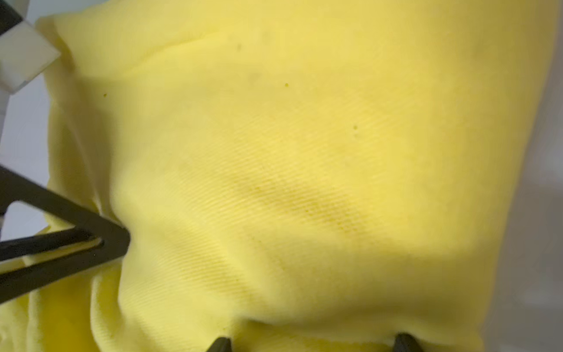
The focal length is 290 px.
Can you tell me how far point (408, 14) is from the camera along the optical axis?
0.214 feet

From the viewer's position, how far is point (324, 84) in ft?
0.25

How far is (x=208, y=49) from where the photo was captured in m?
0.11

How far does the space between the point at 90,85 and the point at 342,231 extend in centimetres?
15.8

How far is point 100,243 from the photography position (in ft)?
0.52

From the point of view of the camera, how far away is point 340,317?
84 millimetres

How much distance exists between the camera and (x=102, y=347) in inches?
5.92

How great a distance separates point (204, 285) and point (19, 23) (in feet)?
0.50

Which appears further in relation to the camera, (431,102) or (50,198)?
(50,198)

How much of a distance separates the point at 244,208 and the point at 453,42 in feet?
0.23

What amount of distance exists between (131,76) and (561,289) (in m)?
0.18

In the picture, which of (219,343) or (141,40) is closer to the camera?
(219,343)

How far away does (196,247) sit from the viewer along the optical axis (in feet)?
0.35

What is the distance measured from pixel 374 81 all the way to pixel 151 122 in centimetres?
9.8

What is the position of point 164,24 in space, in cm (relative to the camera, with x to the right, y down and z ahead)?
(-4.5, -5.6, 12.3)

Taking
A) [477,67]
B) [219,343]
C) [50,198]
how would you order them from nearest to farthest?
[477,67]
[219,343]
[50,198]

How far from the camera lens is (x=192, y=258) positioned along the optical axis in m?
0.11

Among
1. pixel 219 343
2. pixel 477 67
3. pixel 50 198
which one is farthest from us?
pixel 50 198

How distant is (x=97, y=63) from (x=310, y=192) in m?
0.14

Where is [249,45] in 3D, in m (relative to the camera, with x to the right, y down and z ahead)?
(-0.009, -0.038, 0.095)

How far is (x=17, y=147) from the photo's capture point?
43.5 cm

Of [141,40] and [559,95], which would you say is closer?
[559,95]

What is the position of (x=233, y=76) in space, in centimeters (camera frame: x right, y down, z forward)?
(-1.5, -3.0, 9.9)
